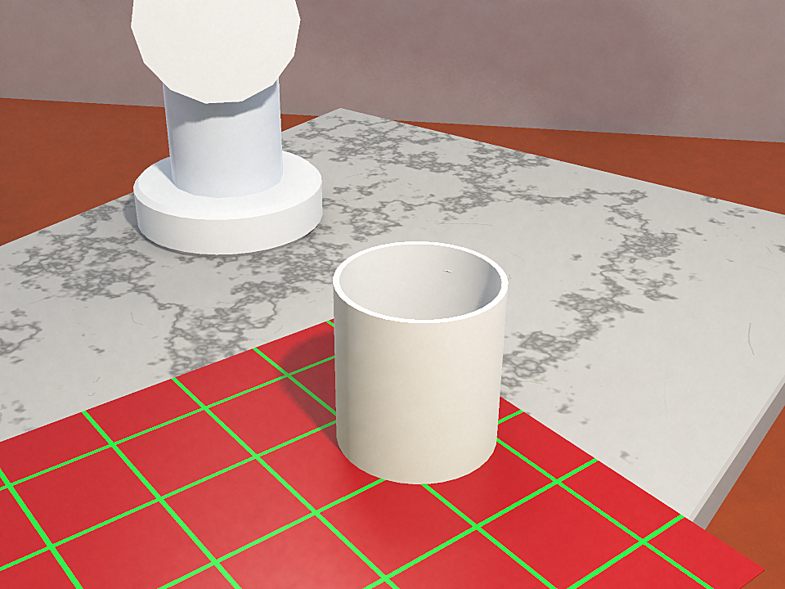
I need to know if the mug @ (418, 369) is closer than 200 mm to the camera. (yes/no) No
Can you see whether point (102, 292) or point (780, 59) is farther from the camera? point (780, 59)
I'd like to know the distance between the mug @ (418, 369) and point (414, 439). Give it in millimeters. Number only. 40
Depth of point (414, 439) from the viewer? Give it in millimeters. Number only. 479
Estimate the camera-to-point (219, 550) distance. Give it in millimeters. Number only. 450
